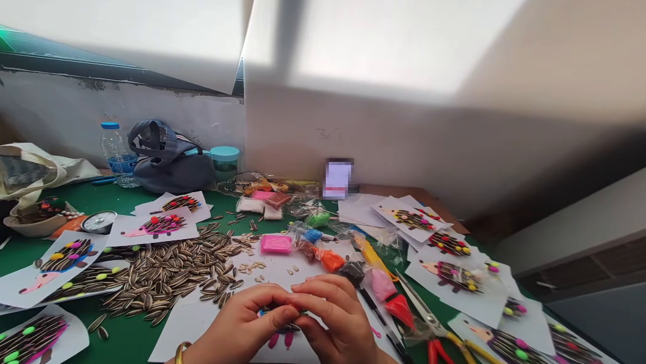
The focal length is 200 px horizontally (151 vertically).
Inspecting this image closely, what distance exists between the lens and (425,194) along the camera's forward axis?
732 mm

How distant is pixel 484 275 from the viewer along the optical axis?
1.456 ft

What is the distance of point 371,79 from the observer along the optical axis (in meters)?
0.426

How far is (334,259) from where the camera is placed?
41.6 centimetres

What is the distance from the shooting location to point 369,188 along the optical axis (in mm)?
697

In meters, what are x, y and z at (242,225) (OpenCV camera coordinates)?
(-0.196, 0.142, 0.457)

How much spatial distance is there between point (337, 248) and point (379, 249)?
0.091 m

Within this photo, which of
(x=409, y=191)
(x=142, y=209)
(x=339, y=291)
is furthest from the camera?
(x=409, y=191)

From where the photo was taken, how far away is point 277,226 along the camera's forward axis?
483 mm

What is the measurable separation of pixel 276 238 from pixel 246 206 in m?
0.139

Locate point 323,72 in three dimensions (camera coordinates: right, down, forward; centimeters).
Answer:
(0.0, -30.3, 40.3)

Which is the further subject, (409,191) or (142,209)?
(409,191)

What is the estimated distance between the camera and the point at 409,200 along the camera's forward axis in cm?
62.9

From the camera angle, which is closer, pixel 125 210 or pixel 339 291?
pixel 339 291

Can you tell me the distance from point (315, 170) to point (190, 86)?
0.433 m

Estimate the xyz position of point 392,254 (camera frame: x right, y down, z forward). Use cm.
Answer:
(14.8, 21.6, 48.8)

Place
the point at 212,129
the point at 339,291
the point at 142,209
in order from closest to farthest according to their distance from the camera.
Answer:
1. the point at 339,291
2. the point at 142,209
3. the point at 212,129

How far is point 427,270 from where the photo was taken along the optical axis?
1.546 ft

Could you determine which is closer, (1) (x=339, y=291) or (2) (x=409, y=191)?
(1) (x=339, y=291)

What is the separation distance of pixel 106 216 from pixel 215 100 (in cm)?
41.5

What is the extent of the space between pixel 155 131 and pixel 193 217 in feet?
0.983

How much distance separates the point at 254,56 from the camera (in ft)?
1.180

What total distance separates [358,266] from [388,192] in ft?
1.202
